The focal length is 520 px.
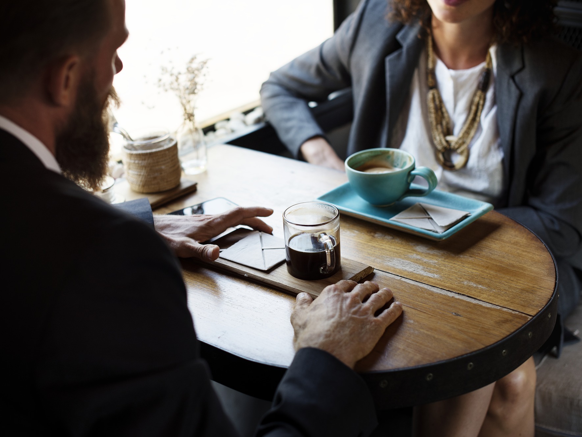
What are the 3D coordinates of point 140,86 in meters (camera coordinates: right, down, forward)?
(-0.57, -0.50, 1.96)

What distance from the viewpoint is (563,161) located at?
1.53 meters

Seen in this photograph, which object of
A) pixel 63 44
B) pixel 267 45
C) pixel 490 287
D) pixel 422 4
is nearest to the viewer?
pixel 63 44

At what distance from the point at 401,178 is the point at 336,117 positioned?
58.8 inches

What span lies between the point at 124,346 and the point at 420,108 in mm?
1481

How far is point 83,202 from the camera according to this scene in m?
0.62

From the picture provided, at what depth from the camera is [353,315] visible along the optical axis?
2.74ft

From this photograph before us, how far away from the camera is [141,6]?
189cm

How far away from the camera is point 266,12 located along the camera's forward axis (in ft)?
8.03

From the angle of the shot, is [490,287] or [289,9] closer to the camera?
[490,287]

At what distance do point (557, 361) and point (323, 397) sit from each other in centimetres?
98

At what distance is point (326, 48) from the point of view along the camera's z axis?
2.00 meters

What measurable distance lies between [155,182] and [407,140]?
3.00 feet

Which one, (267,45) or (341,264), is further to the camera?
(267,45)

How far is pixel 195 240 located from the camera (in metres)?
1.13

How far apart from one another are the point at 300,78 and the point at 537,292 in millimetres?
1371

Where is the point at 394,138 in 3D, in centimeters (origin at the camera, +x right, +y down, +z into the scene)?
(38, -29, 189)

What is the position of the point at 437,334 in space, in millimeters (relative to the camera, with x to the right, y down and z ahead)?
(237, 187, 836)

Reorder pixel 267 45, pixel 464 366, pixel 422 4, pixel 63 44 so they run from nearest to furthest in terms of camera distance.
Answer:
pixel 63 44, pixel 464 366, pixel 422 4, pixel 267 45

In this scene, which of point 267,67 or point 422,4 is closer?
point 422,4

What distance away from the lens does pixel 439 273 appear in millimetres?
1006

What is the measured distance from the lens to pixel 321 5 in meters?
2.80

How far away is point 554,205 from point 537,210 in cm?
5
